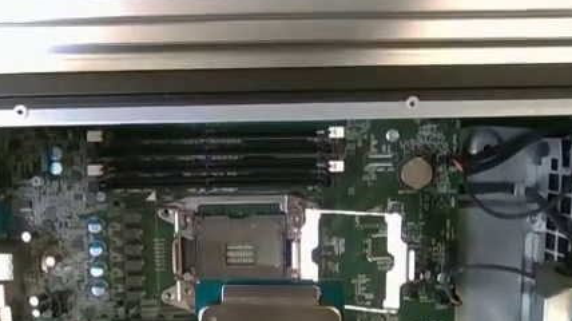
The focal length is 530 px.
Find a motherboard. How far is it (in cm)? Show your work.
Location: (115, 217)
Edge pixels: (16, 267), (456, 254)
Apparent span = √((456 - 16)² + (267 - 254)²) = 440 px
Real span ≈ 28.5 cm
Distance = focal length · real span / apparent span = 530 · 28.5 / 440 = 34.3 cm
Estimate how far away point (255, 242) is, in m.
0.343
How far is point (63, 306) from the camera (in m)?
0.346
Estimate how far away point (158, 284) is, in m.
0.346
